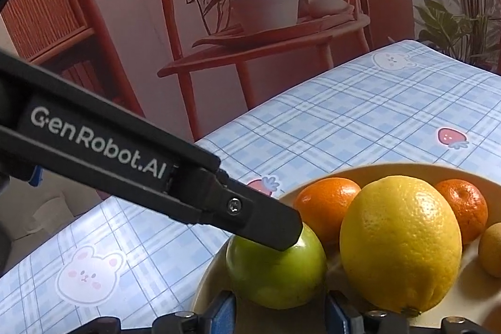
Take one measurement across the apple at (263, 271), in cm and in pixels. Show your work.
Physical size ≈ 4.4 cm
Edges: (230, 277), (325, 261)
Size in the image = sqrt((325 - 230)^2 + (277 - 261)^2) = 96 px
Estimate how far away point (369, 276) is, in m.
0.140
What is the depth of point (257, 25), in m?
0.645
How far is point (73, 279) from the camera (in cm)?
23.2
